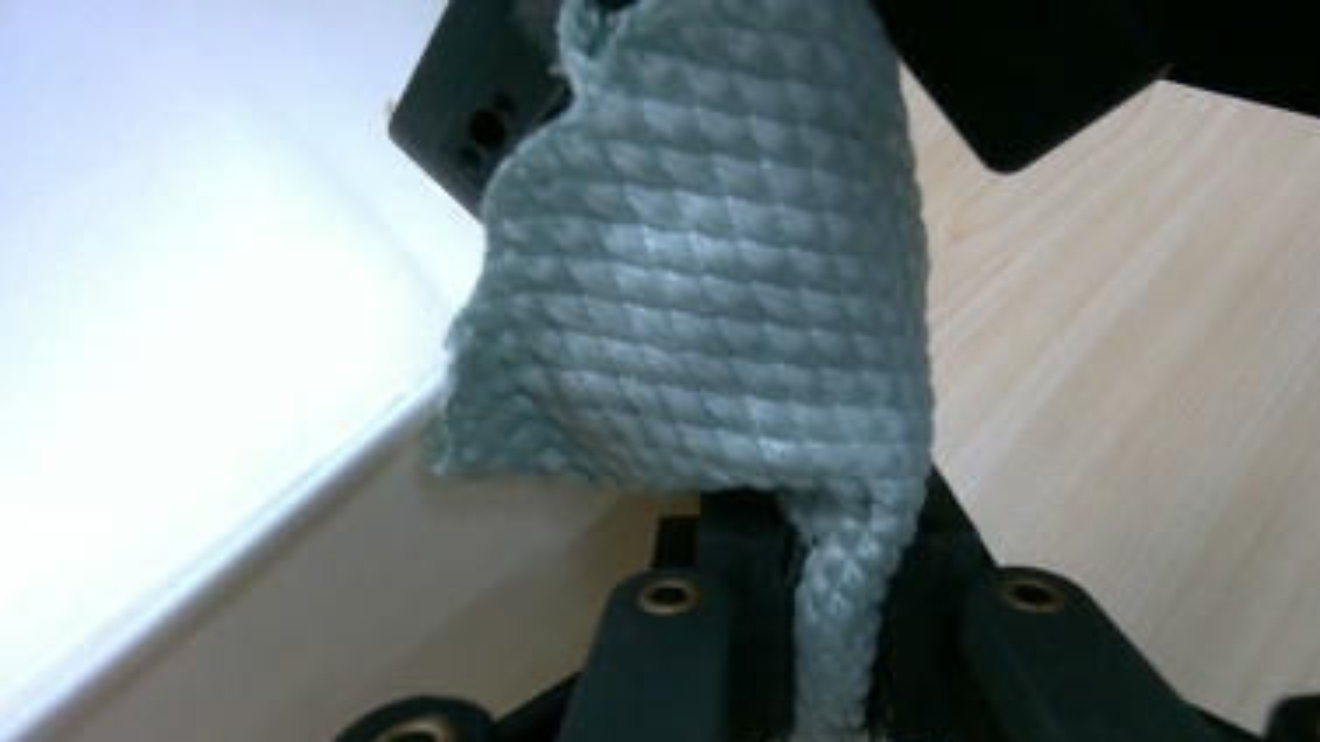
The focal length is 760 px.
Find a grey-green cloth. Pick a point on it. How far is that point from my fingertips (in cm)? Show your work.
Where the fingertips would meet: pixel (811, 463), depth ≈ 11.2 cm
Grey-green cloth: pixel (698, 264), depth ≈ 7.3 cm
Forward = object depth − fingertip depth = 7.3 − 11.2 = -3.9 cm
Right of the fingertips ≈ -1.5 cm
Down from the fingertips ≈ -2.1 cm
Distance = √(forward² + right² + down²) = √((-3.9)² + (-1.5)² + (-2.1)²) = 4.7 cm
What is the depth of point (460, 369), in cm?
8.2
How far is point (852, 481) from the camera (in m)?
0.079
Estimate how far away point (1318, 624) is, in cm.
17.9
